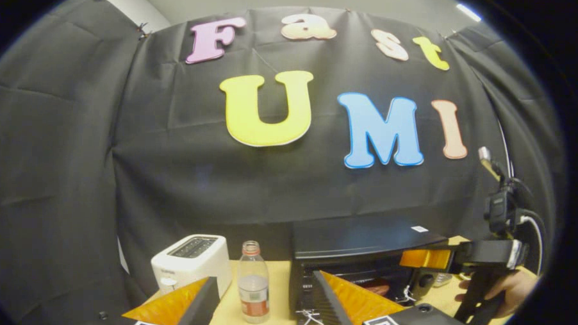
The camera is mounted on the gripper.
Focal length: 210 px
checking depth order, pixel [317, 161] or pixel [261, 308] nearer the camera?
1) pixel [317, 161]
2) pixel [261, 308]
2) pixel [261, 308]
checking depth order, pixel [194, 42] or pixel [320, 242] nearer the camera?
1) pixel [320, 242]
2) pixel [194, 42]
1) pixel [320, 242]
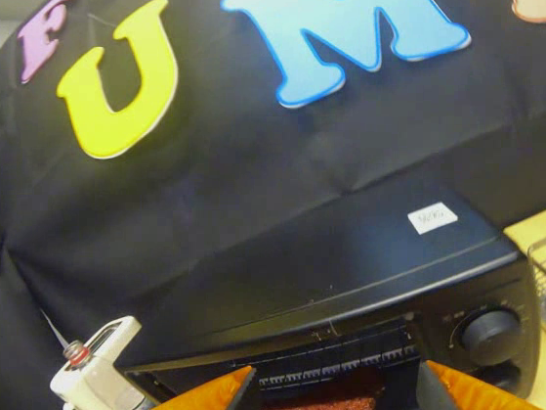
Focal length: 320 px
checking depth order, pixel [123, 180] or pixel [441, 285] nearer the camera?
1) pixel [441, 285]
2) pixel [123, 180]
1) pixel [441, 285]
checking depth order, pixel [203, 357] or pixel [508, 36] nearer the camera?
1) pixel [508, 36]
2) pixel [203, 357]
2) pixel [203, 357]
